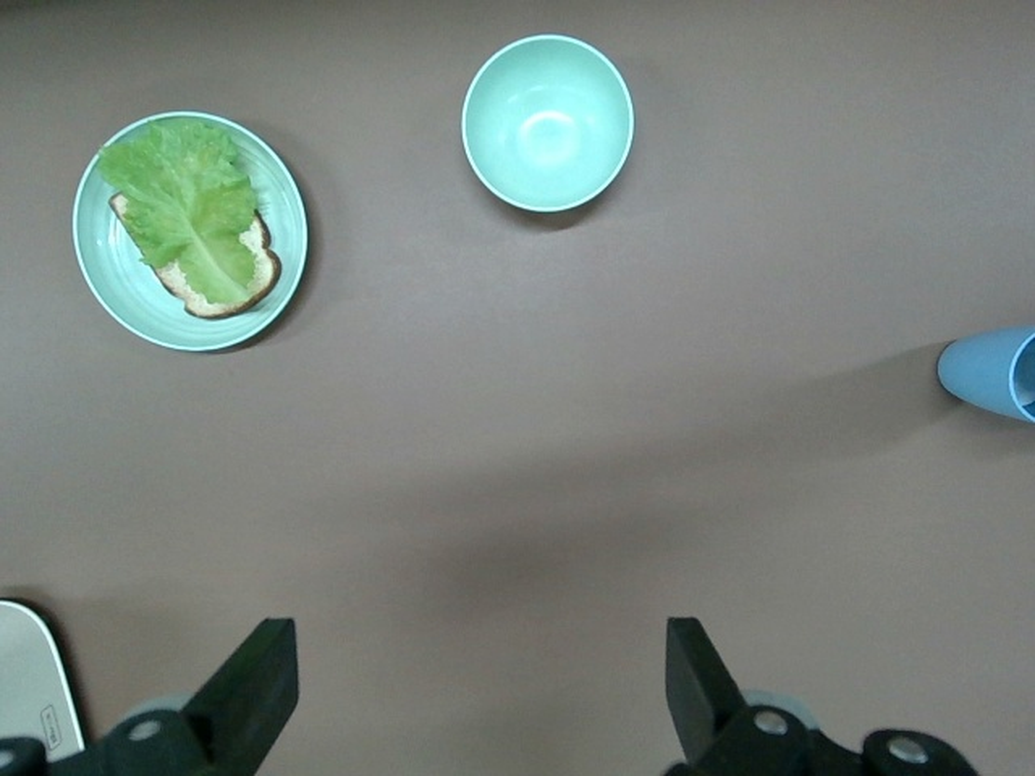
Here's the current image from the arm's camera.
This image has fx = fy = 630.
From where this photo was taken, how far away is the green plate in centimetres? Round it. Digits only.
54
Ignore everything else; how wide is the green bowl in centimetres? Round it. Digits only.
14
